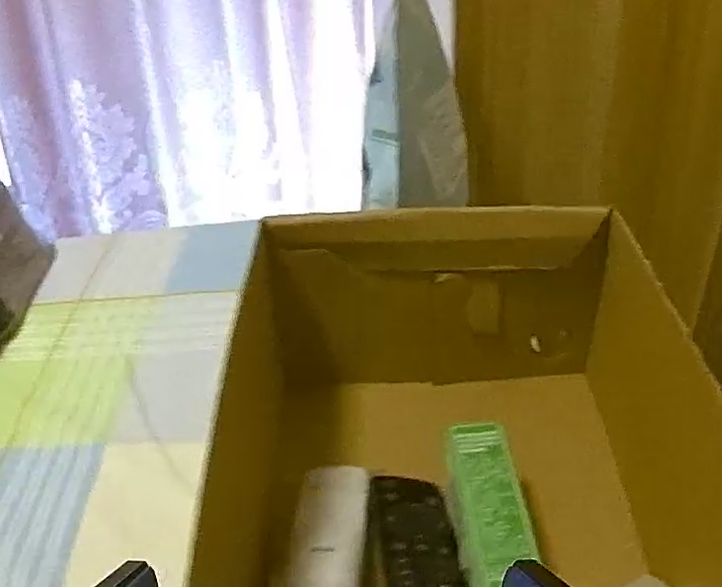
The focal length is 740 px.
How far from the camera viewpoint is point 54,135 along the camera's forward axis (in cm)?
146.2

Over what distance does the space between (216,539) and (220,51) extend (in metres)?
1.298

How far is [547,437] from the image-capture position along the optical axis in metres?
0.446

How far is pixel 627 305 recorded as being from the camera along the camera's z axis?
40.2 centimetres

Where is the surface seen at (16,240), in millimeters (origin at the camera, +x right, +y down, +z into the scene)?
(-300, -53, 599)

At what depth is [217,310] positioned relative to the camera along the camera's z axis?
0.574 m

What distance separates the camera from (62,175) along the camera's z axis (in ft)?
4.963

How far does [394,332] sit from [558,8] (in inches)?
13.48

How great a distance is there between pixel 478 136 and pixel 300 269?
0.298 m

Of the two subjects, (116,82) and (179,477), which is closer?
(179,477)

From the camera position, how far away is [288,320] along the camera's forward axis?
0.461m

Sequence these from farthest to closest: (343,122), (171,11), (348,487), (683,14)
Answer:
1. (343,122)
2. (171,11)
3. (683,14)
4. (348,487)

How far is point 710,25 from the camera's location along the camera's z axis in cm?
60.6

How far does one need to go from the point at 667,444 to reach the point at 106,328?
1.371 ft

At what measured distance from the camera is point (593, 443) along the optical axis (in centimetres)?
43.9

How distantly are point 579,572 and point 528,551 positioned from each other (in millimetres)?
75

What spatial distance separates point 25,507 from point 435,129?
0.357 m

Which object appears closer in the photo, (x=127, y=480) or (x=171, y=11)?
(x=127, y=480)

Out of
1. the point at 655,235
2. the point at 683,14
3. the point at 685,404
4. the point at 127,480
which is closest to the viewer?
the point at 685,404

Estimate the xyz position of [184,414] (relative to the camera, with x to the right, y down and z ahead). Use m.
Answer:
(-0.117, 0.079, 0.476)

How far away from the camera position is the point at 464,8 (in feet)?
1.961

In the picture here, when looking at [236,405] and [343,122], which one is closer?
[236,405]

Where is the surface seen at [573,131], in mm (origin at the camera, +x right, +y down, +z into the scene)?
(198, -155, 665)
